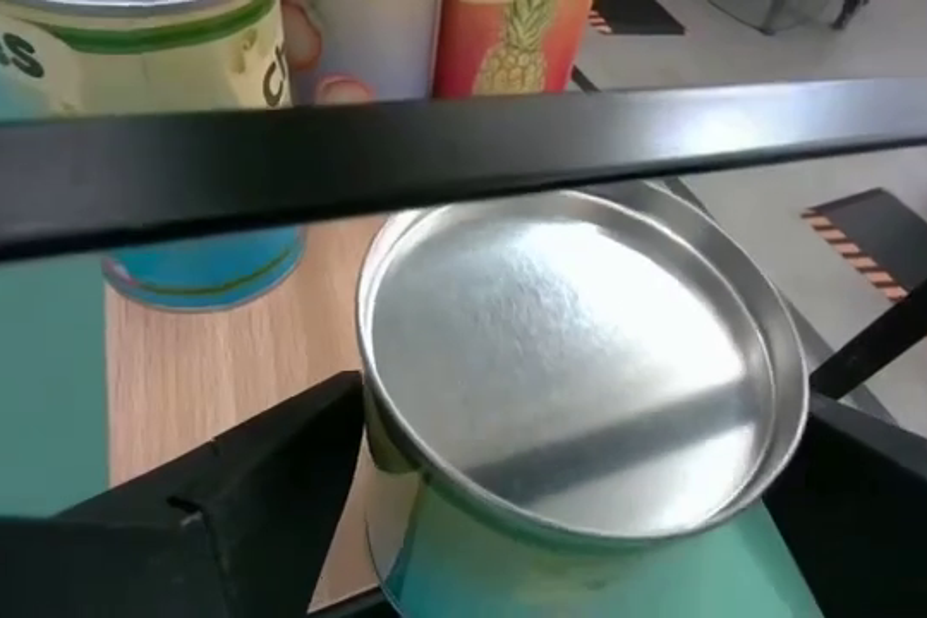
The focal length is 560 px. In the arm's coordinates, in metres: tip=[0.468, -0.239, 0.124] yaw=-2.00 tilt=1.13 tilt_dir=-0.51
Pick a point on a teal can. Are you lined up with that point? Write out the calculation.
Teal can: pixel (575, 387)
Going straight down, the gripper lands at: (563, 402)
Error right in the image ~ -0.004 m
Error up in the image ~ -0.011 m, ignoring height (the point only appears above the landing spot because of the viewpoint)
Image right, in the arm's axes = (cos(yaw), sin(yaw)) = (cos(-2.00), sin(-2.00)) = (-0.416, -0.909)
Image up, in the arm's axes = (-sin(yaw), cos(yaw)) = (0.909, -0.416)
Move = error right * image right + error up * image up = -0.004 * (-0.416, -0.909) + (-0.011) * (0.909, -0.416) = (-0.008, 0.008) m
Goal = tip + move = (0.468, -0.239) + (-0.008, 0.008) = (0.460, -0.231) m
Length of the move = sqrt((-0.008)**2 + 0.008**2) = 0.011 m
Lined up (within 0.02 m)? 0.011 < 0.02, so yes
